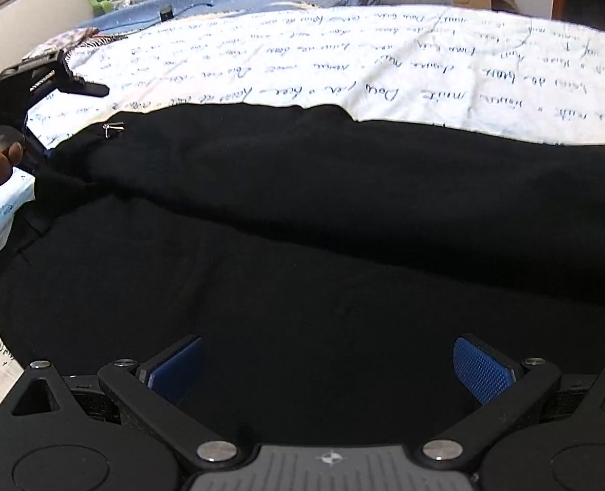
> I'd like to know how much farther the pants near x=336, y=233 is than the spot at x=282, y=482 from where the camera is. Reply in plain English.
The pants near x=336, y=233 is farther from the camera than the spot at x=282, y=482 by 6.9 in.
> Compare the depth of the spot at x=580, y=61 and the spot at x=331, y=462; which is closer to the camera? Reply in plain English.
In the comparison between the spot at x=580, y=61 and the spot at x=331, y=462, the closer to the camera is the spot at x=331, y=462.
> What's the depth of the spot at x=390, y=125 in this frame? Reply in plain English.
Seen from the camera, the spot at x=390, y=125 lies at a depth of 11.5 in.
> Is it more than 30 in from the camera to the bed near x=438, y=43?
no
